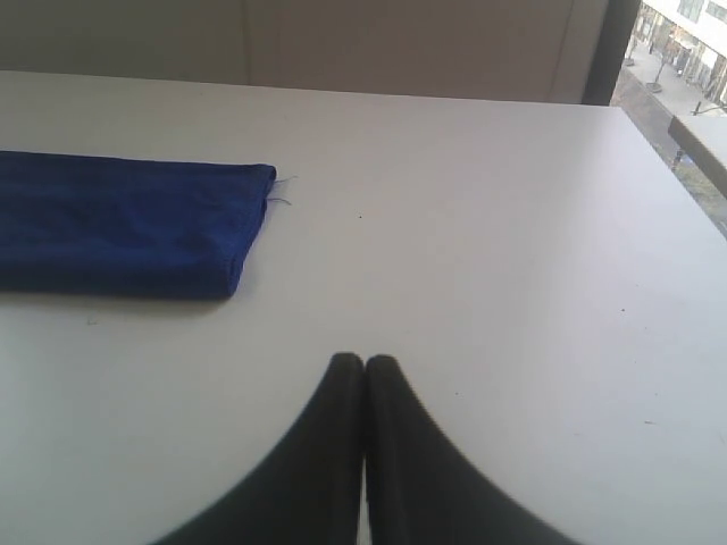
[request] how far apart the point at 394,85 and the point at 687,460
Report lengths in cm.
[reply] ~88.1 centimeters
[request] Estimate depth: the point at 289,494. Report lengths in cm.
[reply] ~6.8 centimeters
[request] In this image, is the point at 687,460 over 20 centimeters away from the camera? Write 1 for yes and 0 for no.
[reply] 1
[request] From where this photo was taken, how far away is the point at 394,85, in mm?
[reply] ~1059 millimeters
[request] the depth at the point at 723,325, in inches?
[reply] ~14.7 inches
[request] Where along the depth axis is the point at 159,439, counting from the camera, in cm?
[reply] ~28.9 centimeters
